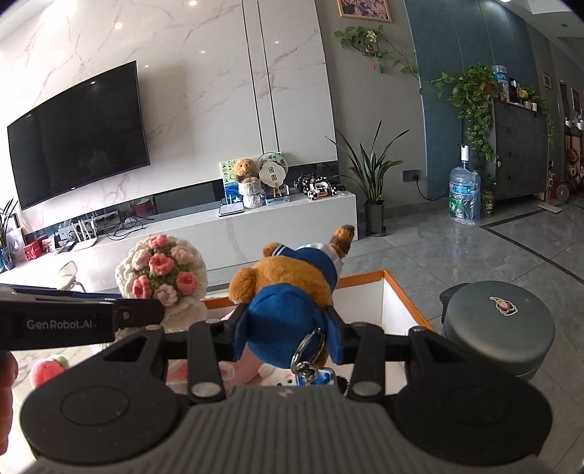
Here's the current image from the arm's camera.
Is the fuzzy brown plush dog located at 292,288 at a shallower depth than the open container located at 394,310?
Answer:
Yes.
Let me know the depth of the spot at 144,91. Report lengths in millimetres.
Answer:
1384 millimetres, roughly.
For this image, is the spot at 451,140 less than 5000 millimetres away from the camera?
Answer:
Yes.
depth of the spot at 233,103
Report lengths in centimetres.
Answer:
It's about 154.0 centimetres away.
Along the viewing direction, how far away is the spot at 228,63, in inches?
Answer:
It's roughly 56.4 inches from the lens.
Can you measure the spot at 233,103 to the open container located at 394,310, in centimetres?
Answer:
They're about 162.4 centimetres apart.
